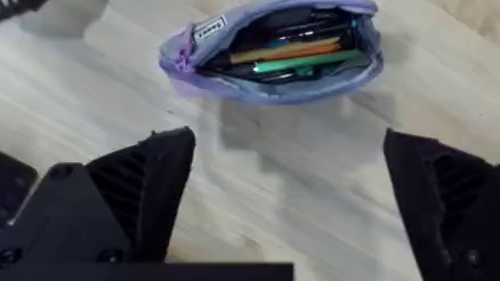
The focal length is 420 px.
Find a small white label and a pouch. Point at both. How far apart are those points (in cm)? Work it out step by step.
Small white label: at (216, 24), depth ≈ 39.6 cm
Pouch: at (193, 47), depth ≈ 37.9 cm
Difference in the image plane ≈ 3.0 cm
Depth difference = 39.6 - 37.9 = 1.7 cm
Distance = √(difference in the image plane² + depth difference²) = √(3.0² + 1.7²) = 3.4 cm
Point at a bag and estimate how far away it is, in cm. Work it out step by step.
Location: (291, 21)
Opposite edges: (160, 62), (379, 38)
Size in the image = √((379 - 160)² + (62 - 38)²) = 220 px
Physical size ≈ 21.3 cm
Distance from the camera = focal length · physical size / size in the image = 420 · 21.3 / 220 = 40.7 cm
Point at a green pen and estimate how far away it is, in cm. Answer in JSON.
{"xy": [284, 64], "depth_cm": 42.1}
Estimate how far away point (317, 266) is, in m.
0.50
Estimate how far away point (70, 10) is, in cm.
43.8
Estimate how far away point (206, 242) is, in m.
0.48
